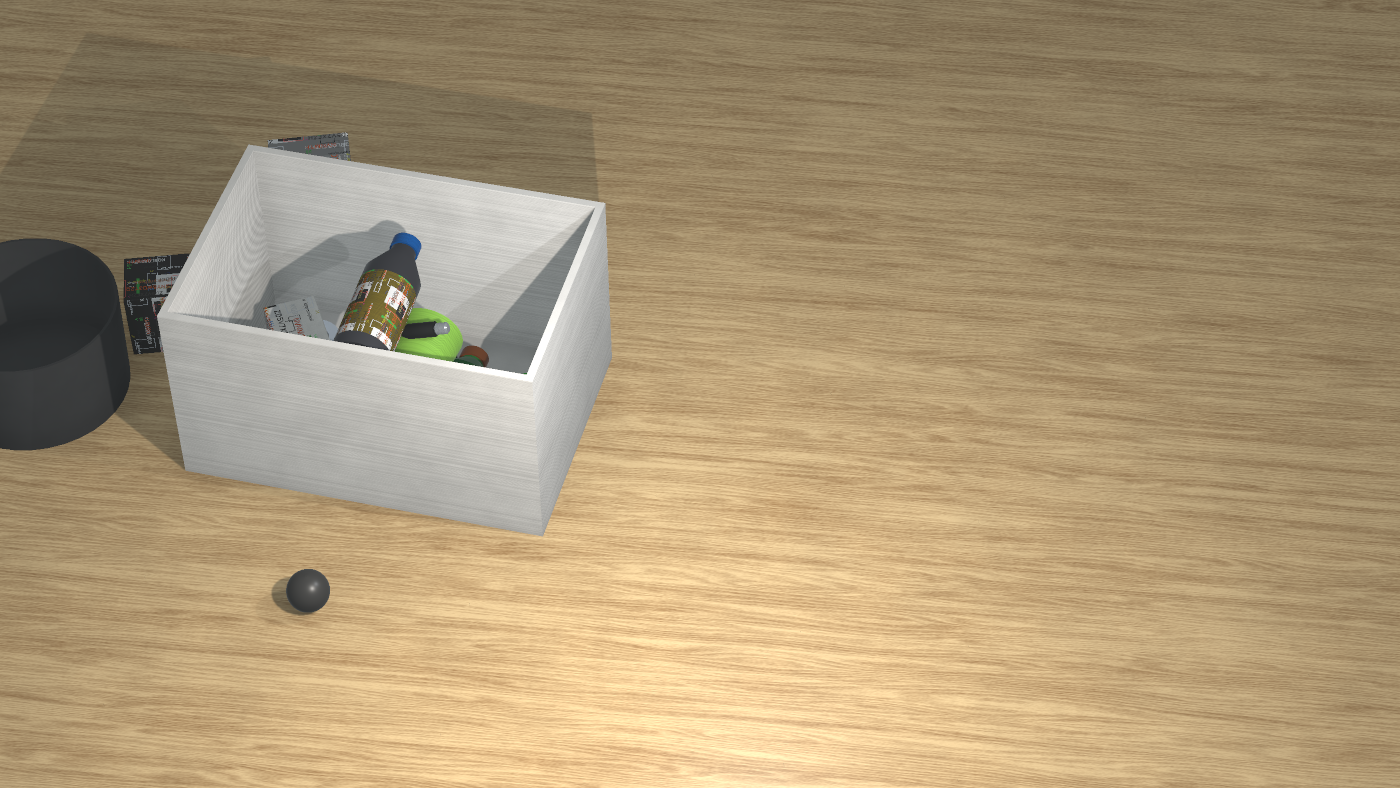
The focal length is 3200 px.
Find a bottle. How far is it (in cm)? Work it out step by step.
Position in the image: (383, 297)
Edges: (359, 282), (413, 304)
Size in pixels = √((413 - 359)² + (304 - 282)²) = 58 px
Physical size ≈ 5.7 cm
Distance from the camera = focal length · physical size / size in pixels = 3200 · 5.7 / 58 = 314.5 cm
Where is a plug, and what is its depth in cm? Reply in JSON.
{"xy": [425, 329], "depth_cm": 318.4}
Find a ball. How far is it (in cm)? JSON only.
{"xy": [308, 590], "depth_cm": 310.1}
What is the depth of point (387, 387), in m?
3.098
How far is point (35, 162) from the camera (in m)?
3.601
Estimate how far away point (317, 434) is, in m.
3.174
